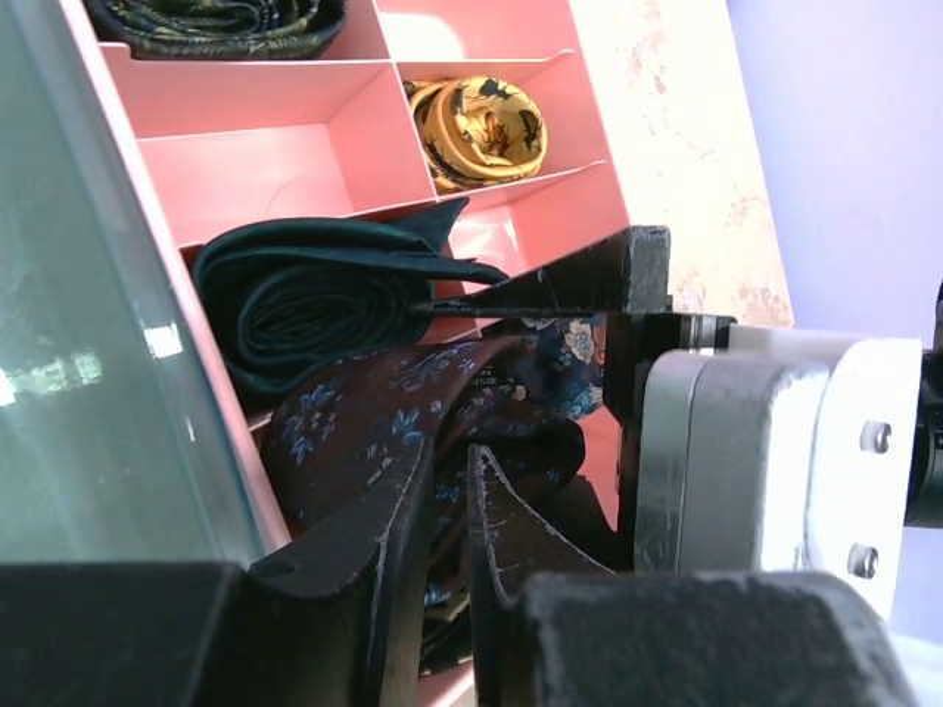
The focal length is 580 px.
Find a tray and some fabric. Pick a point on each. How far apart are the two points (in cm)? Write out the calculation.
Tray: pixel (233, 143), depth: about 25.8 cm
Fabric: pixel (482, 131), depth: about 27.0 cm
Difference across the image: about 11.3 cm
Depth difference = 27.0 - 25.8 = 1.2 cm
Total distance = sqrt(difference across the image^2 + depth difference^2) = sqrt(11.3^2 + 1.2^2) = 11.4 cm
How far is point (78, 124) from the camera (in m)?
0.157
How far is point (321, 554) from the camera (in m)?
0.077
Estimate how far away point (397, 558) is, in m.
0.085
